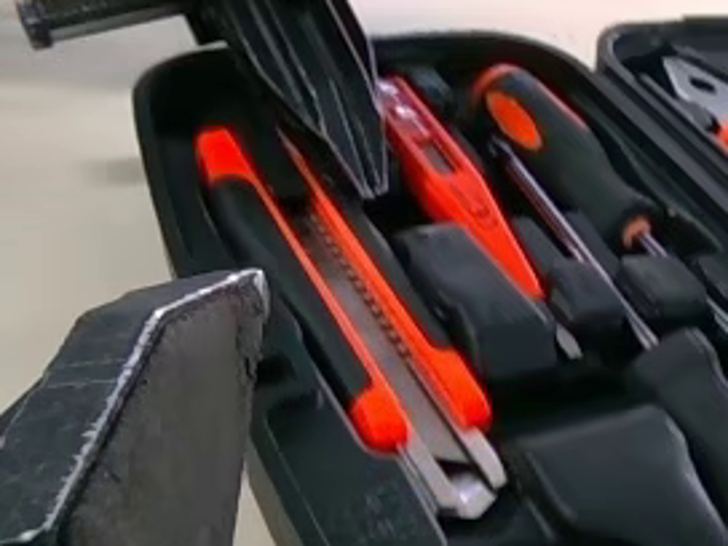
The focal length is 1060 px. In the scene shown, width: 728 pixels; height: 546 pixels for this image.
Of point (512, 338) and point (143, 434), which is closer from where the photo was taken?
point (143, 434)

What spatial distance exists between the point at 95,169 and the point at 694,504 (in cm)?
18.2

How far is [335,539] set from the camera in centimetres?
18.8

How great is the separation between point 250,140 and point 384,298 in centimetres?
6.7

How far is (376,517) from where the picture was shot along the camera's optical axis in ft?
0.634

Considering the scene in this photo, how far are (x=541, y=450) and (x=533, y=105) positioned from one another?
132mm

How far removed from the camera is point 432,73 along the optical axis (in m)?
0.320

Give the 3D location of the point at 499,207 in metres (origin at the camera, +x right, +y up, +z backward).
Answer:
(0.036, 0.018, -0.279)

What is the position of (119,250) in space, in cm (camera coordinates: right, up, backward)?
(-6.0, 0.6, -27.3)

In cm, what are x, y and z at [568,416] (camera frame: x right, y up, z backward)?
(4.4, -3.1, -22.3)

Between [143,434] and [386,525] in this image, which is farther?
[386,525]

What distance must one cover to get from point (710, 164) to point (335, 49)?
0.359 feet

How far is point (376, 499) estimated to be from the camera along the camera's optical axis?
19.7 cm

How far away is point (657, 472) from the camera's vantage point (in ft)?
0.673

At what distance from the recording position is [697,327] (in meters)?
0.248

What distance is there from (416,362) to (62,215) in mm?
106

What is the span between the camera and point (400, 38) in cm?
31.3

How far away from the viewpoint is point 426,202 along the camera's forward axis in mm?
278

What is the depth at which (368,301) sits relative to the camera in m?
0.246

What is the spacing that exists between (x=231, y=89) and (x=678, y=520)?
0.568 feet
